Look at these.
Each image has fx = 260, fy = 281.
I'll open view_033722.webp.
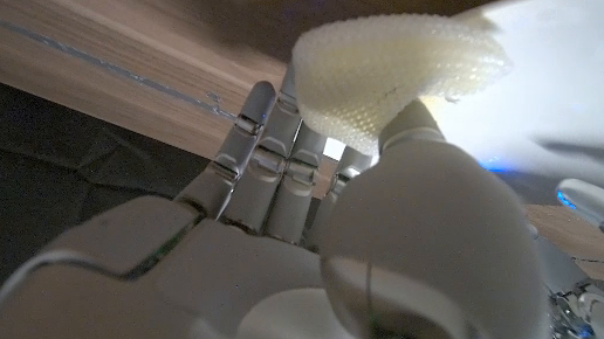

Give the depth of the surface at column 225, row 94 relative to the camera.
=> 0.160 m.
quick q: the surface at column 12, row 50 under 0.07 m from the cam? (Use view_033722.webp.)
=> No.
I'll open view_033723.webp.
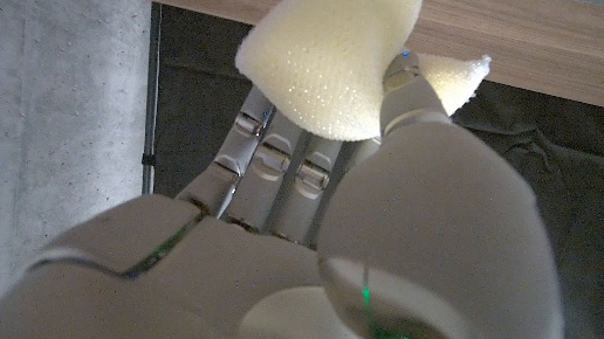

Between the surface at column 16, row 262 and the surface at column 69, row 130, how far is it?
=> 0.255 m.
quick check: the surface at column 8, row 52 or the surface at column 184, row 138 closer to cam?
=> The surface at column 8, row 52.
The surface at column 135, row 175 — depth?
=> 0.696 m.
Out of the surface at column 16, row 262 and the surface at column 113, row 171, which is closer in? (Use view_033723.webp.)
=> The surface at column 16, row 262.
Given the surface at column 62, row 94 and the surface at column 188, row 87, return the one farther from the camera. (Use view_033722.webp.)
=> The surface at column 62, row 94.
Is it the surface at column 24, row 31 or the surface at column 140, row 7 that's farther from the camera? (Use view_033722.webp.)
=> The surface at column 24, row 31.
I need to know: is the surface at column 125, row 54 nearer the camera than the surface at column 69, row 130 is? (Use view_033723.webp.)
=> No.
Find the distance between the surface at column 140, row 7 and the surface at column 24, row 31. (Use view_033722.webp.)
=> 0.098 m.
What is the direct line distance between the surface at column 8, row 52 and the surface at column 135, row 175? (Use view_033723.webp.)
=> 0.341 m.
